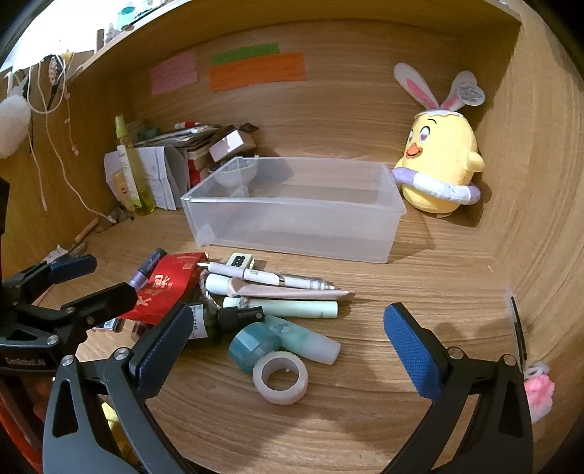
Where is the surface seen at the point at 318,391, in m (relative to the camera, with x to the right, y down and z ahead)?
(0.024, 0.114, 0.144)

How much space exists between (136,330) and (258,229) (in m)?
0.179

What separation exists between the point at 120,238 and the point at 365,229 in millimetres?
417

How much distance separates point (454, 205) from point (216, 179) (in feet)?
1.212

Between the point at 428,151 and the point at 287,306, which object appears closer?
the point at 287,306

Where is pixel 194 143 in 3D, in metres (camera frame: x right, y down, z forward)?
(-0.177, -0.187, 0.373)

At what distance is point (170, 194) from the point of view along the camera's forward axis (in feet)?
1.251

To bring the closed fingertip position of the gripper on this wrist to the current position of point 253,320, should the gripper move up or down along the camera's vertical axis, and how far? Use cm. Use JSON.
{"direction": "down", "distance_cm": 2.9}

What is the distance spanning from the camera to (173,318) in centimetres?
8.9

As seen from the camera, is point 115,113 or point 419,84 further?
point 115,113

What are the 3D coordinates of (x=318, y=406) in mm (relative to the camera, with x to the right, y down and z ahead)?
(23, 122, 134)

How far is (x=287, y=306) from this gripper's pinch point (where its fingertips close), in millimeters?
73

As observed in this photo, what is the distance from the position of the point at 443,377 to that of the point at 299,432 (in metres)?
0.118

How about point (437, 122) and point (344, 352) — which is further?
point (437, 122)

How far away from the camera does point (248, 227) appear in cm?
26.5

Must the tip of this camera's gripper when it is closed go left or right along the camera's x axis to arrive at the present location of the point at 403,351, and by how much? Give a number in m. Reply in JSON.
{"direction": "right", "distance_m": 0.050}

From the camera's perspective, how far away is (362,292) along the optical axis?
0.724 feet

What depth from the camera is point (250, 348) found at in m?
0.148

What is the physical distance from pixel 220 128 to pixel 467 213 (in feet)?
1.773

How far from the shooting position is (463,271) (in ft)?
0.728

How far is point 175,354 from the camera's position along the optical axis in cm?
8.2

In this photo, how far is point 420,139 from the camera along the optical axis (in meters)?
0.276

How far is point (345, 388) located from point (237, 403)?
0.276 ft

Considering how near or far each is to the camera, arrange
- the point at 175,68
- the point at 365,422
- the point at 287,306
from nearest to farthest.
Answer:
the point at 365,422 → the point at 287,306 → the point at 175,68

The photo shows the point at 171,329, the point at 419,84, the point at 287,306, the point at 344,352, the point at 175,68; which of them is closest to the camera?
the point at 171,329

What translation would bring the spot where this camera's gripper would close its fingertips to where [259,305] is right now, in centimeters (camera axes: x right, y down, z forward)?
(-2.7, 2.1, 7.1)

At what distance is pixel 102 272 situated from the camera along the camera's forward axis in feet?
0.883
